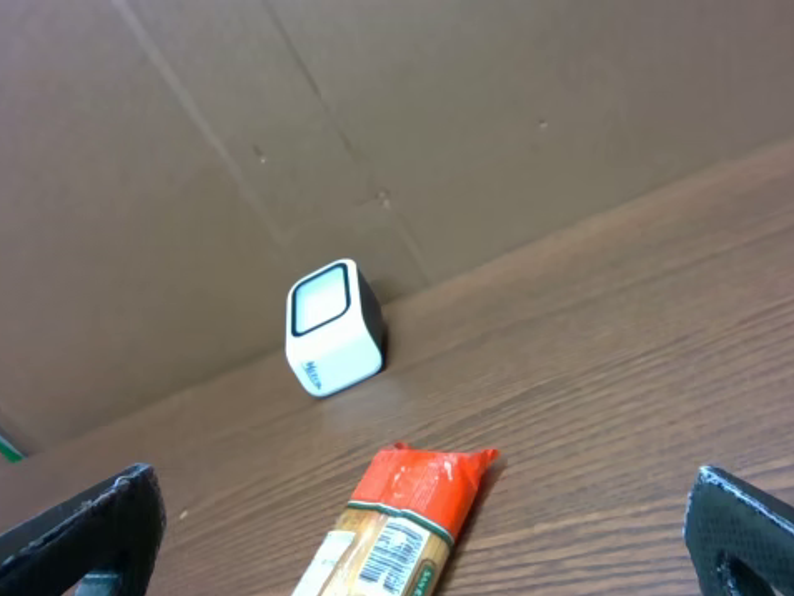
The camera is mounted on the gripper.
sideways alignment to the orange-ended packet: Left: 2.3 cm.
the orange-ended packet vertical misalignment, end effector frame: Down: 18.0 cm.
